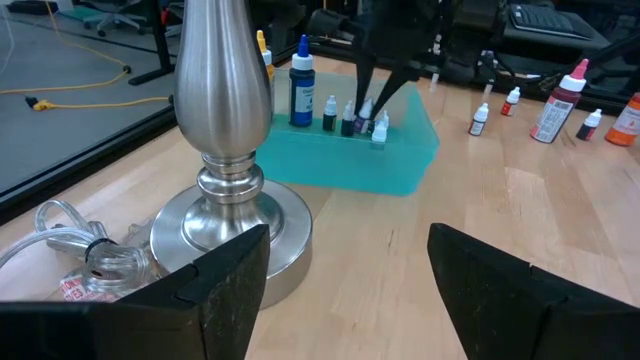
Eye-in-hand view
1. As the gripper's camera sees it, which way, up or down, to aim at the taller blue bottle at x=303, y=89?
up
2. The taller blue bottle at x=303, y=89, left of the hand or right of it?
left
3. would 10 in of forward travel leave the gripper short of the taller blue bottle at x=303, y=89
yep
